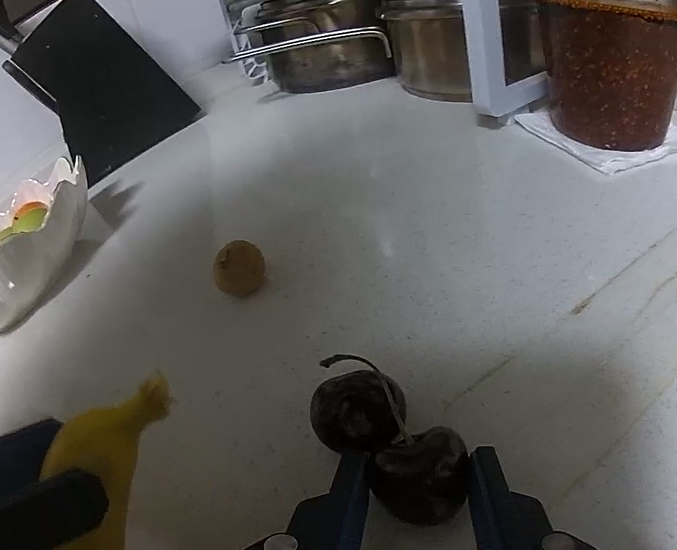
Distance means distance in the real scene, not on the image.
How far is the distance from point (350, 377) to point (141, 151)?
1.538 ft

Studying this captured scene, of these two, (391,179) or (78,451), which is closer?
(78,451)

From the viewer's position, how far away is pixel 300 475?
137 millimetres

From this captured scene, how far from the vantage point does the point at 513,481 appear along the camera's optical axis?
0.115m

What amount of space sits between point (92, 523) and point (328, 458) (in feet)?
0.263

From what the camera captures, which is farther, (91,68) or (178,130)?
(178,130)

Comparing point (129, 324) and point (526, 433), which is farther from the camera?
point (129, 324)

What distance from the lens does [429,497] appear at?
3.95 inches

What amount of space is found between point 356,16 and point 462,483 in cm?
42.3

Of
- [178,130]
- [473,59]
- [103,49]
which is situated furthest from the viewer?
[178,130]

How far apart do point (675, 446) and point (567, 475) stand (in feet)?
0.130

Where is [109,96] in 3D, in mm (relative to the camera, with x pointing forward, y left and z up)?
(430, 266, 209)

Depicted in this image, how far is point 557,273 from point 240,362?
141 millimetres

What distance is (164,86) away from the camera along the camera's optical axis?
0.464 m

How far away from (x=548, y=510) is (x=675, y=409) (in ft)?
0.193

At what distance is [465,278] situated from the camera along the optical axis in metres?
0.186

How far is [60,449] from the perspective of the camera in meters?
0.100

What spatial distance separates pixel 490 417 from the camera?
0.439 ft

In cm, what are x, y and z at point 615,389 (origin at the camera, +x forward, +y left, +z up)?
(12.7, -9.4, -3.7)

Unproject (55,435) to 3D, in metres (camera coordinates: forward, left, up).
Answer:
(0.112, 0.091, -0.044)

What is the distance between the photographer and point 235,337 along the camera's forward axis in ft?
0.645

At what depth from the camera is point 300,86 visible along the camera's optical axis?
1.512ft

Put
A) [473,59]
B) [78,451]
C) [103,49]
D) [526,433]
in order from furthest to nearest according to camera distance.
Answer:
[103,49]
[473,59]
[526,433]
[78,451]
